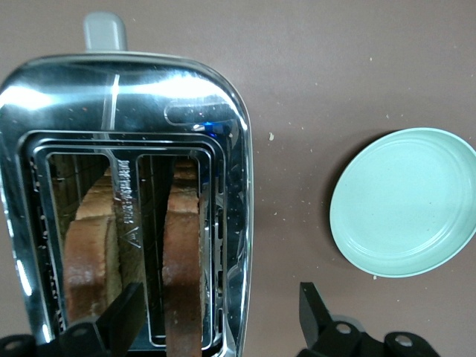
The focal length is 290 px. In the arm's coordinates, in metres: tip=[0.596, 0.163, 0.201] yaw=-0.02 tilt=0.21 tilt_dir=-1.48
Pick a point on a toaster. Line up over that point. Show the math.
Toaster: pixel (94, 111)
Spot straight below the gripper: (223, 266)
Error right in the image: about -0.066 m
Error up in the image: about 0.100 m
Image right, in the arm's axes = (cos(yaw), sin(yaw)) = (cos(-0.02), sin(-0.02)) = (1.000, -0.020)
Image up, in the arm's axes = (-sin(yaw), cos(yaw)) = (0.020, 1.000)
Move = error right * image right + error up * image up = -0.066 * (1.000, -0.020) + 0.100 * (0.020, 1.000) = (-0.064, 0.101) m
Target = tip + move = (0.596, 0.163) + (-0.064, 0.101) = (0.532, 0.264) m
Length of the move = sqrt((-0.064)^2 + 0.101^2) = 0.120 m
Lined up already (within 0.02 m)? 0.120 >= 0.02, so no
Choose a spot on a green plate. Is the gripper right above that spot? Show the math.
Green plate: pixel (404, 202)
Spot straight below the gripper: (223, 266)
Error right in the image: about 0.228 m
Error up in the image: about -0.032 m (measured parallel to the ground, though from here the point appears above the landing spot)
Image right, in the arm's axes = (cos(yaw), sin(yaw)) = (cos(-0.02), sin(-0.02)) = (1.000, -0.020)
Image up, in the arm's axes = (-sin(yaw), cos(yaw)) = (0.020, 1.000)
Move = error right * image right + error up * image up = 0.228 * (1.000, -0.020) + (-0.032) * (0.020, 1.000) = (0.227, -0.037) m
Target = tip + move = (0.596, 0.163) + (0.227, -0.037) = (0.823, 0.126) m
Length of the move = sqrt(0.227^2 + (-0.037)^2) = 0.230 m
Lined up (within 0.02 m)? 0.230 >= 0.02, so no
